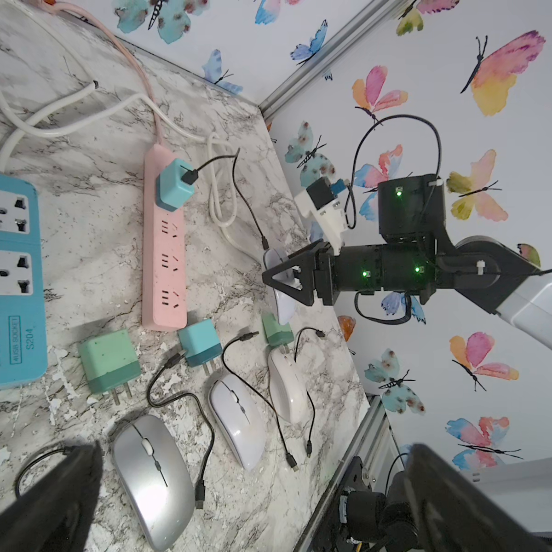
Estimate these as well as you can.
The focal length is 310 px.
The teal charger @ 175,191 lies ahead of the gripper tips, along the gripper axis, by 30 cm.
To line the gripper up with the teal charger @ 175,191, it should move 8 cm to the left and 1 cm up.
